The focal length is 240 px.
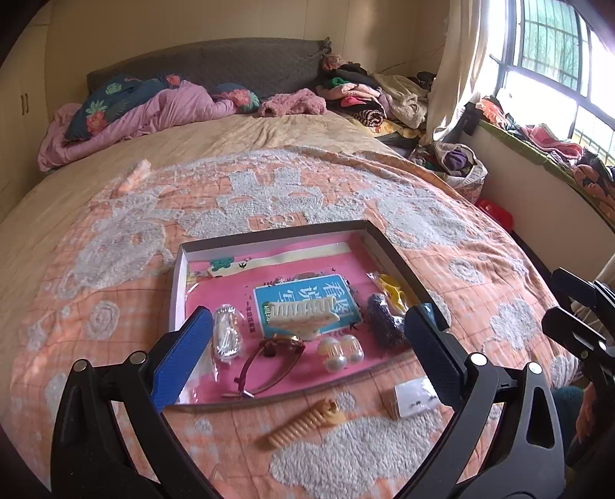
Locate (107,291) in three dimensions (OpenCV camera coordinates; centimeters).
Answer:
(-29.6, 7.0, 25.4)

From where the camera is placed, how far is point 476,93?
3.990 feet

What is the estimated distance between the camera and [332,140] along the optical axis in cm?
89.4

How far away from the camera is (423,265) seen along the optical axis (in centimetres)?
36.2

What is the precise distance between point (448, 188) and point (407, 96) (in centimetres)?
123.3

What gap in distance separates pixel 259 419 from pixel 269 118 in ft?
4.281

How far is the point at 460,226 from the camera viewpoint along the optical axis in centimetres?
46.2

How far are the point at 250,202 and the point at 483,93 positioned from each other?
7.060 ft

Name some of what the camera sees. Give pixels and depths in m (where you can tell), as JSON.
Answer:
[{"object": "tan spiral clip", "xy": [304, 422], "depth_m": 0.176}, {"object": "clear packet", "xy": [227, 338]}, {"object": "small earring packet", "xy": [417, 395], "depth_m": 0.201}, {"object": "shallow box", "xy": [400, 265], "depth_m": 0.328}, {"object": "brown clip", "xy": [269, 362], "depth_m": 0.232}]

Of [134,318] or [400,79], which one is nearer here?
[134,318]

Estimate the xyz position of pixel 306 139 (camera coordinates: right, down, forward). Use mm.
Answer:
(-2, -415, 875)

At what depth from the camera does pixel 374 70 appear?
1.827 meters

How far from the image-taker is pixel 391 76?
60.14 inches

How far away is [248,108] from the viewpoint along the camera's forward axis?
126.0 centimetres

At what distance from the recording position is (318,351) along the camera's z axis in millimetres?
223

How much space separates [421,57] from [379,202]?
211.7 centimetres

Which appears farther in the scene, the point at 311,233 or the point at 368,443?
the point at 311,233

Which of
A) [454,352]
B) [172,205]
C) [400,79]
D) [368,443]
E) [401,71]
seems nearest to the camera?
[454,352]
